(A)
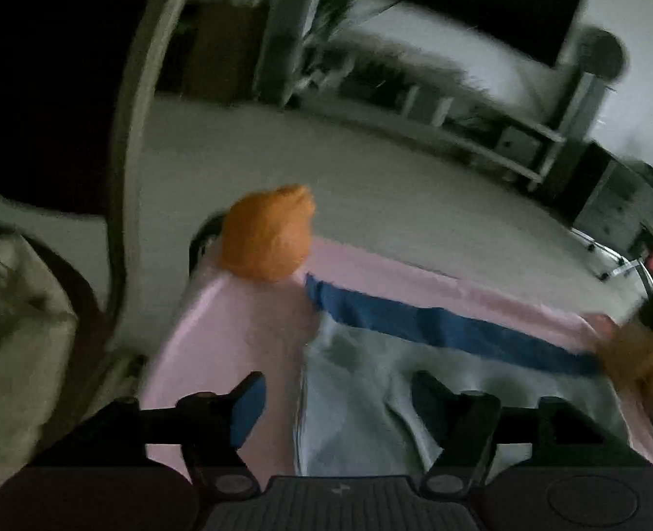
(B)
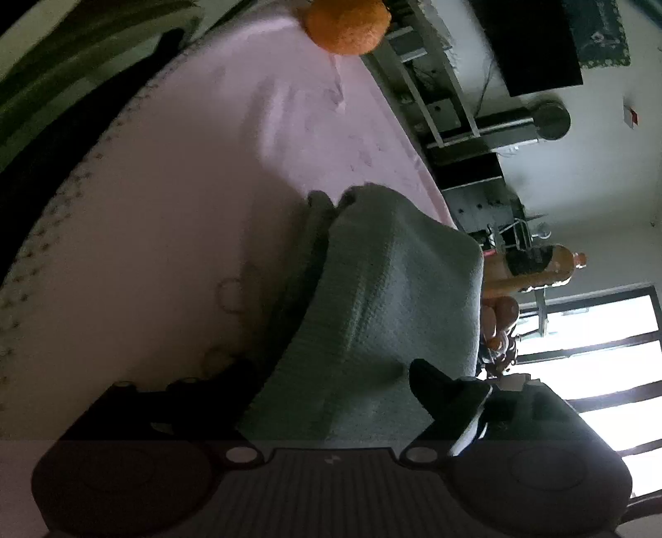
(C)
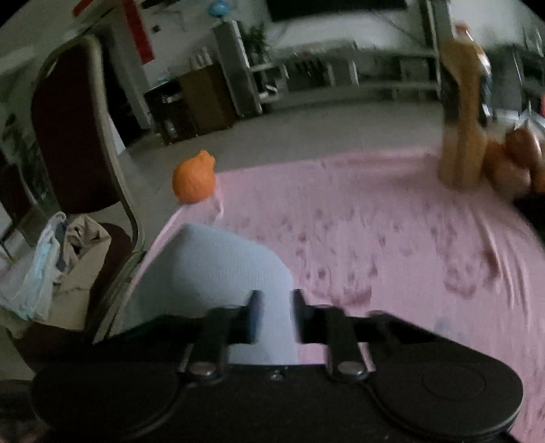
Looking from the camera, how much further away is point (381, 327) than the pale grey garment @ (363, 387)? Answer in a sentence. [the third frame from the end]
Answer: The depth of point (381, 327) exceeds that of the pale grey garment @ (363, 387) by 2.6 inches.
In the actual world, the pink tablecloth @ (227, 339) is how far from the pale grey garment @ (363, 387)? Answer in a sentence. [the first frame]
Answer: The actual distance between the pink tablecloth @ (227, 339) and the pale grey garment @ (363, 387) is close to 5.2 inches.
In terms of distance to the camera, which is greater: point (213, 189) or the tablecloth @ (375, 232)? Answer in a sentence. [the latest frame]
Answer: Of point (213, 189) and the tablecloth @ (375, 232), the one farther from the camera is point (213, 189).
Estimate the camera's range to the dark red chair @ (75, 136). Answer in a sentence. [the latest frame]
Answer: The dark red chair @ (75, 136) lies at roughly 15.6 inches from the camera.
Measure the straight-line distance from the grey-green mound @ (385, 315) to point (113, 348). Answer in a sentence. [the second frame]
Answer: The 3D distance between the grey-green mound @ (385, 315) and point (113, 348) comes to 4.6 inches.
